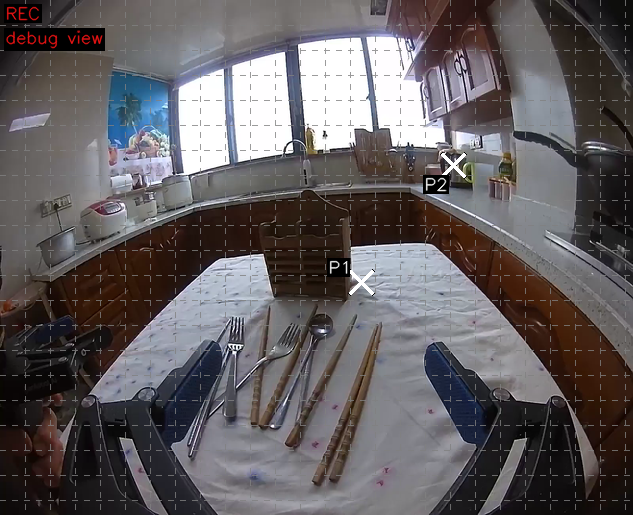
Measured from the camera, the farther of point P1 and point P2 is point P2.
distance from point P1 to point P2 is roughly 1283 millimetres
